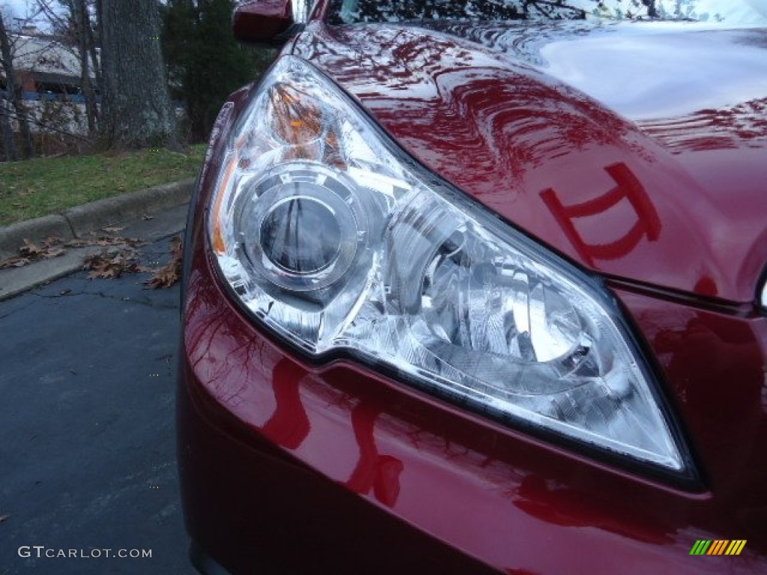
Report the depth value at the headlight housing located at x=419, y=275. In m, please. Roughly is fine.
About 0.91 m.
